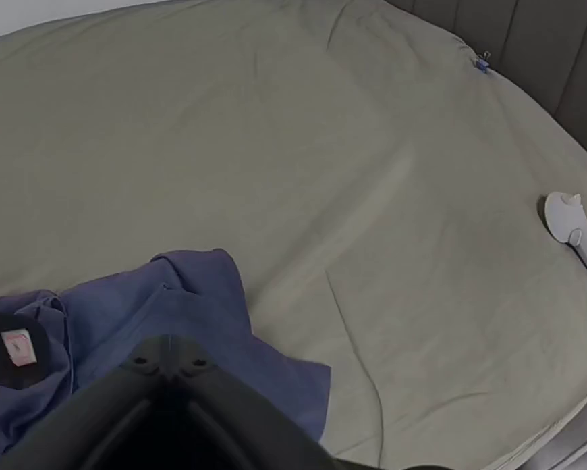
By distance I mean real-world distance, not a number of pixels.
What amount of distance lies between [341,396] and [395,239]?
0.589 feet

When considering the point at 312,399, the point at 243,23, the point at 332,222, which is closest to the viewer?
the point at 312,399

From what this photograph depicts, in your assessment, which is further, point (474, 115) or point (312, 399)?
point (474, 115)

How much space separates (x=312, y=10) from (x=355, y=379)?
0.846 metres

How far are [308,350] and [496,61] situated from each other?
0.665m

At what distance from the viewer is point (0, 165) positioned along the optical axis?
40.8cm

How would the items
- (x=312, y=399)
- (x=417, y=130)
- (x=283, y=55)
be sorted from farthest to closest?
(x=283, y=55) > (x=417, y=130) > (x=312, y=399)

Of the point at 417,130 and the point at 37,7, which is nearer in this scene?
the point at 417,130

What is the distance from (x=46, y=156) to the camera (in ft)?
1.420

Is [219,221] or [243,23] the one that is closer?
[219,221]

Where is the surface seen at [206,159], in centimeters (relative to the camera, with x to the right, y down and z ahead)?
(-10.7, -9.4, 46.4)

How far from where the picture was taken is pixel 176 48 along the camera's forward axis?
0.667 m

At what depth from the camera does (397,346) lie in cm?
34.6

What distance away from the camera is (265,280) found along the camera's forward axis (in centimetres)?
37.0

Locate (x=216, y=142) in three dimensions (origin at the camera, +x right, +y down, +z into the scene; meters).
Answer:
(-0.100, -0.122, 0.487)

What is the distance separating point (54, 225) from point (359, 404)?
35.6 cm

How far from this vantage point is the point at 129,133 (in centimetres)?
48.2

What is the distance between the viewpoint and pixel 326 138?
51.5 centimetres

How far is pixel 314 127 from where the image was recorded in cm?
52.6

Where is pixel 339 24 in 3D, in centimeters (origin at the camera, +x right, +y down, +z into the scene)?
(12.9, -46.1, 78.6)

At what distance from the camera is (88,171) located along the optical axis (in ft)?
1.394

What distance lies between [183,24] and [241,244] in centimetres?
63.4
